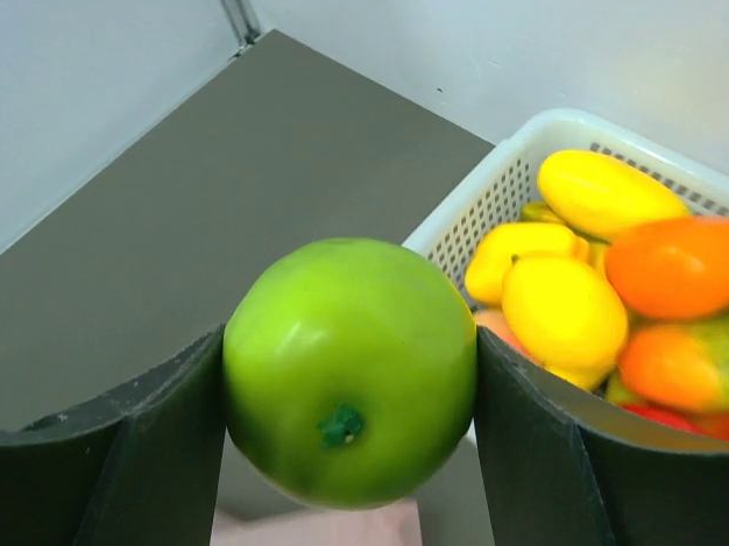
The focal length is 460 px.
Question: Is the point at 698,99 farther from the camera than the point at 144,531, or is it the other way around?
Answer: The point at 698,99

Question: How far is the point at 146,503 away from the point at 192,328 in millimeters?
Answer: About 394 millimeters

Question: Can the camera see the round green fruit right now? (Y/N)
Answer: Y

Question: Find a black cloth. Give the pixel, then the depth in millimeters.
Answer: No black cloth visible

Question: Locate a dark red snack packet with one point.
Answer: Not found

